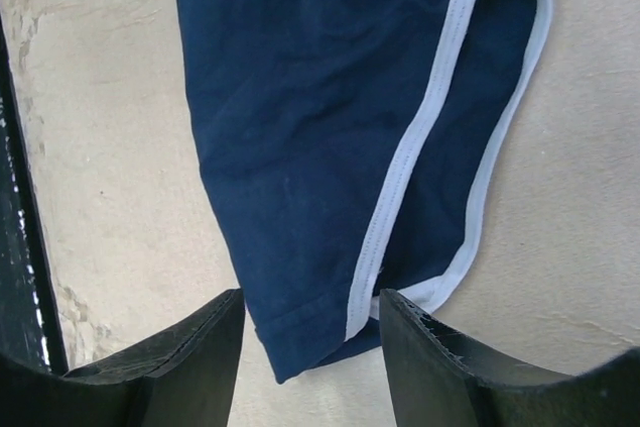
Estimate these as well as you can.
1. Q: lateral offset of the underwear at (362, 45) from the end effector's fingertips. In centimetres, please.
right: 2.2 cm
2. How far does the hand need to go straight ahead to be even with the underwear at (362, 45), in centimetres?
about 8.6 cm
